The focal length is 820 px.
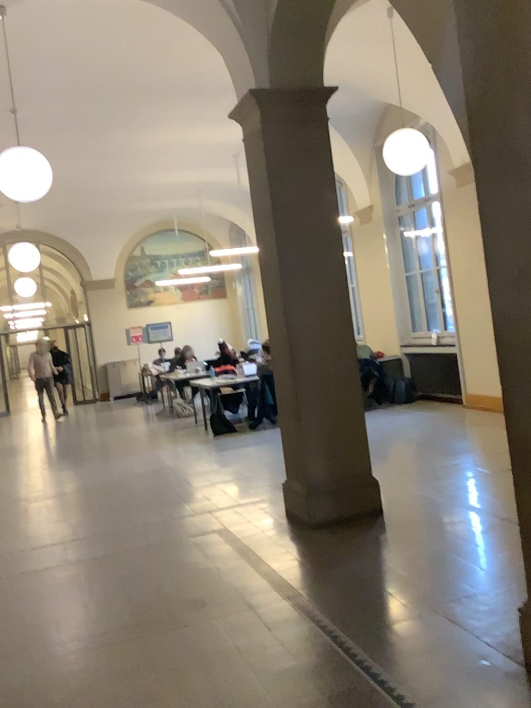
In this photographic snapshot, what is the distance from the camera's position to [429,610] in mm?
4133

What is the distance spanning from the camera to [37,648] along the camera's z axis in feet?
14.4

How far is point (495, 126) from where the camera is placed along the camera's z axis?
10.3 ft

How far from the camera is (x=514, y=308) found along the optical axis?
3157 mm

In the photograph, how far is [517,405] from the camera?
127 inches

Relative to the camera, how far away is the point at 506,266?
10.4ft

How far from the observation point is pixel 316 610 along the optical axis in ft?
14.1

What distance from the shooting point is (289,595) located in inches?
180

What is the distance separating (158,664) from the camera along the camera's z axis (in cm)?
395
